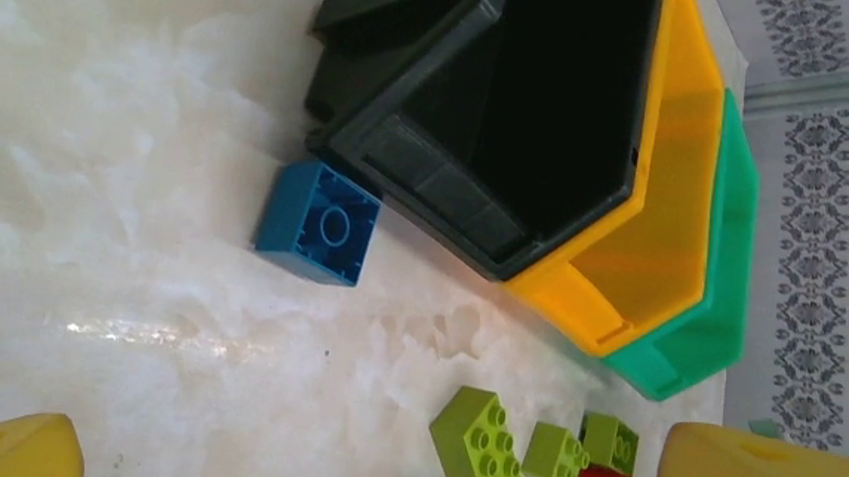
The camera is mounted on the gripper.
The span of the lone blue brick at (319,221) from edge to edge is 0.04 m.
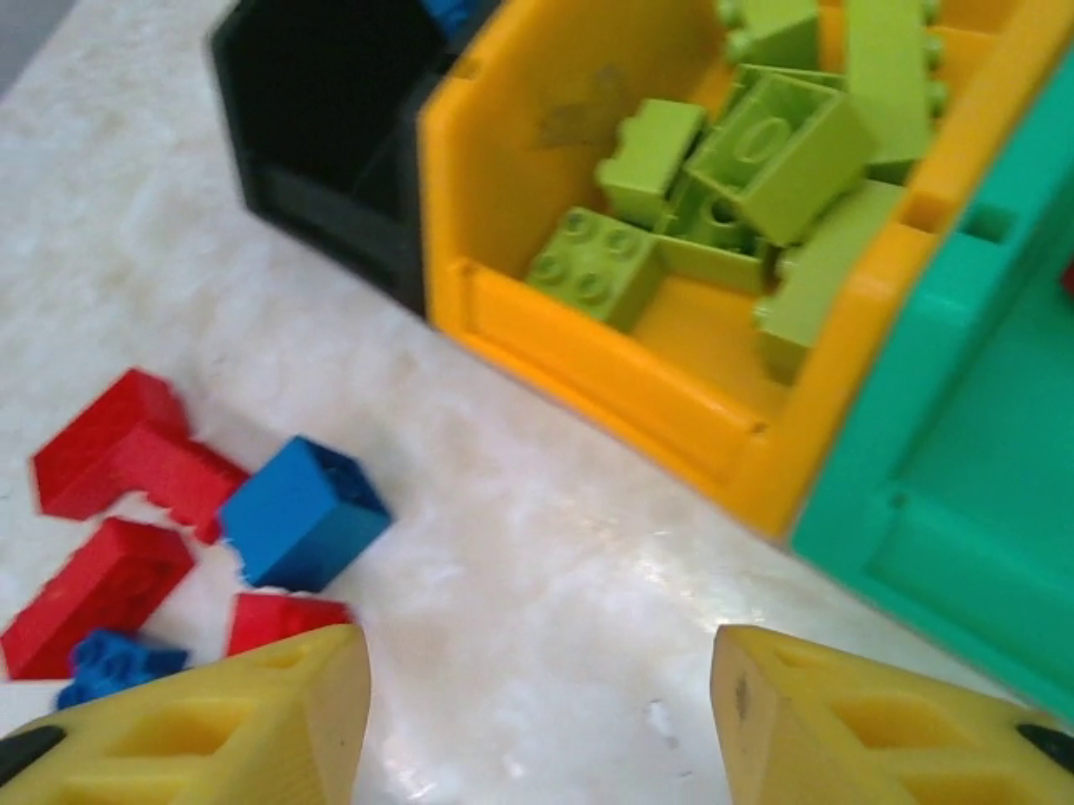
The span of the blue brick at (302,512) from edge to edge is 0.05 m.
